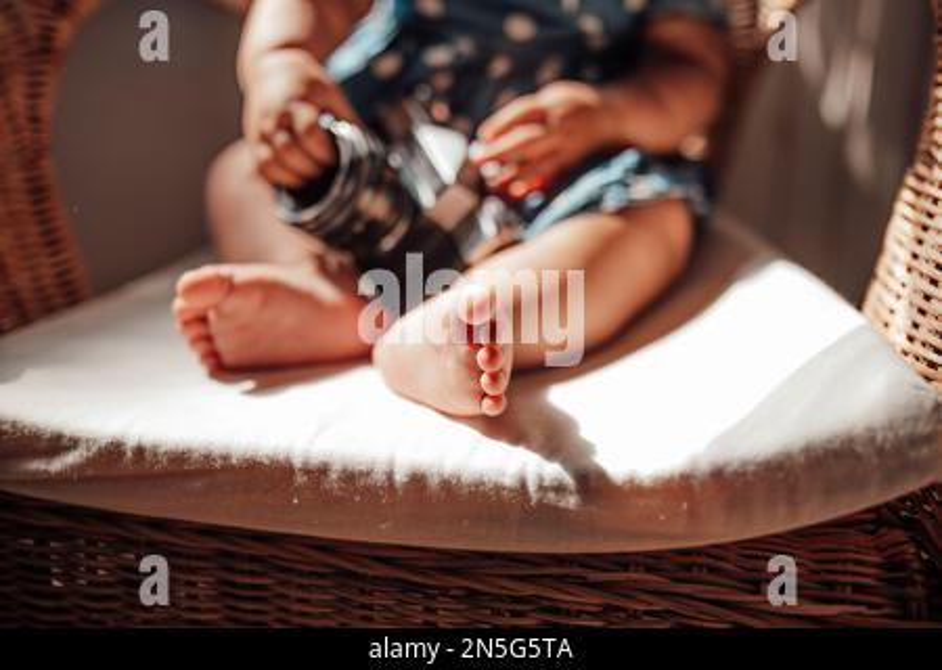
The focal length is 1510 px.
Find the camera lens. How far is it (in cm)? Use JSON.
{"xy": [367, 208], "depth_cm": 84.2}
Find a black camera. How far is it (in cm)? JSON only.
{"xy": [400, 197], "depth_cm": 86.0}
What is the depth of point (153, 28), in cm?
101.0
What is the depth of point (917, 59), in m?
1.081
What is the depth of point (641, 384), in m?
0.771
